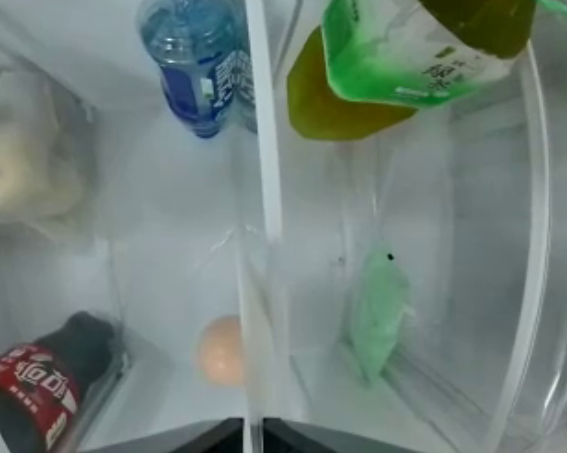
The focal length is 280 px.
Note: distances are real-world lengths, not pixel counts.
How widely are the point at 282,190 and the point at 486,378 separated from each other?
0.387 metres

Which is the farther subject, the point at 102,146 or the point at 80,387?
the point at 102,146

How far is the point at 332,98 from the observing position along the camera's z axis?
252mm

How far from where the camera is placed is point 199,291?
387 millimetres

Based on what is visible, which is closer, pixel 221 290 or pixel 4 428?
pixel 4 428

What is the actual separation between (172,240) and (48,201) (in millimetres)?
171

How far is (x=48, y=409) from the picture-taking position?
0.519ft

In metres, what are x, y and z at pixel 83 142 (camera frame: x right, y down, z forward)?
(-0.257, -0.123, 0.318)

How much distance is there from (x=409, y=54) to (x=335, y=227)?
0.285 metres

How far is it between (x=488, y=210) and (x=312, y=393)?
34.4 cm

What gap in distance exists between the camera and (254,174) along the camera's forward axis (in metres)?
0.399

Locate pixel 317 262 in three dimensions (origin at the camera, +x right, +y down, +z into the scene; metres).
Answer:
(0.051, 0.053, 0.416)

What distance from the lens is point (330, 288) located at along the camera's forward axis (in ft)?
1.378

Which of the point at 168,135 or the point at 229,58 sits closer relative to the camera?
the point at 229,58

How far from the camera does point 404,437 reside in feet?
0.701

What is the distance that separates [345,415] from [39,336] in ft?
1.555

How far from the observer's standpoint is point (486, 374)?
12.08 inches

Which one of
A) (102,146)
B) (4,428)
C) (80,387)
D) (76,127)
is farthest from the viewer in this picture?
(102,146)

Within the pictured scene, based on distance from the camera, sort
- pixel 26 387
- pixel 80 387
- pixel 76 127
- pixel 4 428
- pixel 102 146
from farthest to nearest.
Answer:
pixel 102 146 > pixel 76 127 > pixel 80 387 > pixel 26 387 > pixel 4 428

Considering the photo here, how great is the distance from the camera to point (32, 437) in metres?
0.125

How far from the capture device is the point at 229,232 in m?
0.395

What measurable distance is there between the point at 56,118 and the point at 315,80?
277mm

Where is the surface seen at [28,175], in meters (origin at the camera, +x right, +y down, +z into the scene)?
(-0.238, -0.062, 0.207)
